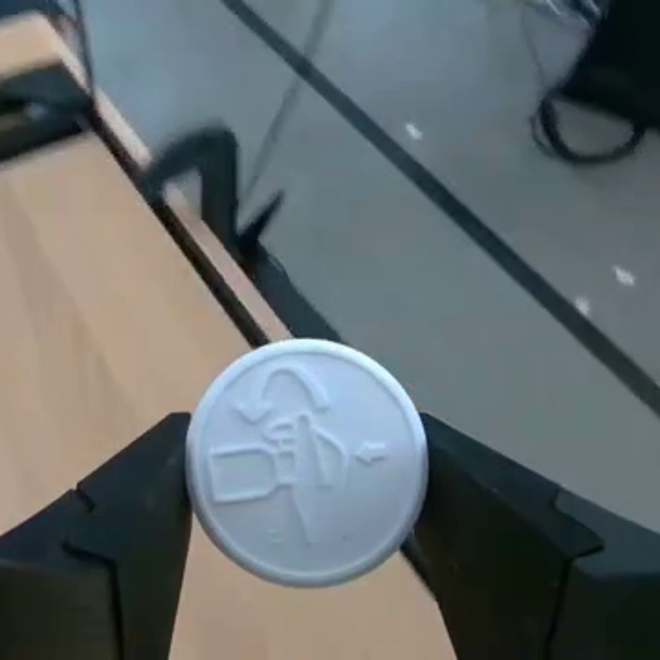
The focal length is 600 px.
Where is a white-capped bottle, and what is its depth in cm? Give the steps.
Location: (307, 461)
Opposite edges: (307, 340), (307, 587)
Size in the image = 587 − 340 = 247 px
True size ≈ 3.8 cm
Distance from the camera = focal length × true size ÷ size in the image = 600 × 3.8 ÷ 247 = 9.2 cm
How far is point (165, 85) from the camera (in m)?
1.89
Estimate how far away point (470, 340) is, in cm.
142.1
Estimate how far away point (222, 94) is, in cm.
187.6
